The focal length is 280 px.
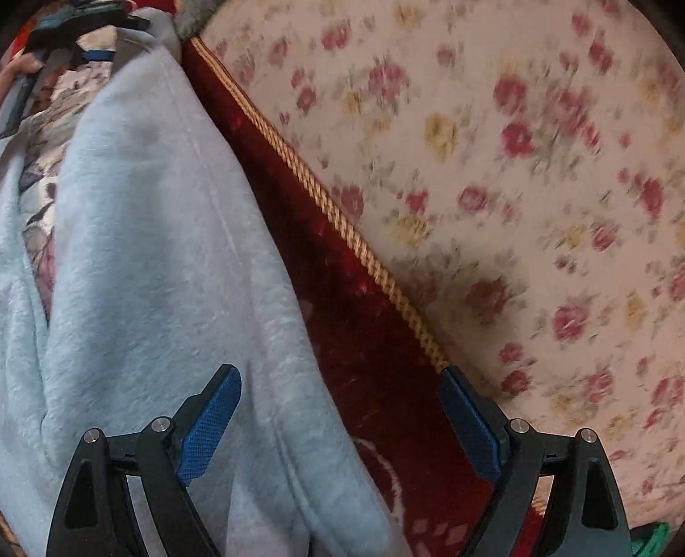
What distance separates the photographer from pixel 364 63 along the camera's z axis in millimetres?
151

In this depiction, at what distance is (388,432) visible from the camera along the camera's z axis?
0.178m

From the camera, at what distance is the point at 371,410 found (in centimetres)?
18.1

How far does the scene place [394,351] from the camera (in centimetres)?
19.2

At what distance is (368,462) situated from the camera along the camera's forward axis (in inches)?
6.59

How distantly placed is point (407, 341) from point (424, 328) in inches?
0.60

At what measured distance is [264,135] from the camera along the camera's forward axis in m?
0.214

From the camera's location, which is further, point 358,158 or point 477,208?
point 358,158

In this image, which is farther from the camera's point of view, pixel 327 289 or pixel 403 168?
pixel 327 289

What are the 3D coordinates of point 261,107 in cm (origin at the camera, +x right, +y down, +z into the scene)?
(-7.3, -15.7, 20.8)

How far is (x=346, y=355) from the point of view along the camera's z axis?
18.9 cm

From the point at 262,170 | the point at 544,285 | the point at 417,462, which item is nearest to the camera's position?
the point at 544,285

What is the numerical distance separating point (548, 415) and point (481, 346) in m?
0.085

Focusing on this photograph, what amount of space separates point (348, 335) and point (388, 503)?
141mm

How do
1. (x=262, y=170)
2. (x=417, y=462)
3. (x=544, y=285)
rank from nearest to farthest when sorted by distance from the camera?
(x=544, y=285), (x=417, y=462), (x=262, y=170)

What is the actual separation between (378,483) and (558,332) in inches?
6.54

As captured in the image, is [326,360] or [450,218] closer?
[450,218]

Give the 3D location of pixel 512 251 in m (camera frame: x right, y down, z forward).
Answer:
(0.101, -0.017, 0.140)

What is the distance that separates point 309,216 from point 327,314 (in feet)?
0.248

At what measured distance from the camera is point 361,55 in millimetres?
149

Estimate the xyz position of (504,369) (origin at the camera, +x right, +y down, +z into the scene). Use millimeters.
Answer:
(113, 62, 159)

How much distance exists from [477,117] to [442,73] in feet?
0.121

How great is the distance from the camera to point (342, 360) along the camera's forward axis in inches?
7.38
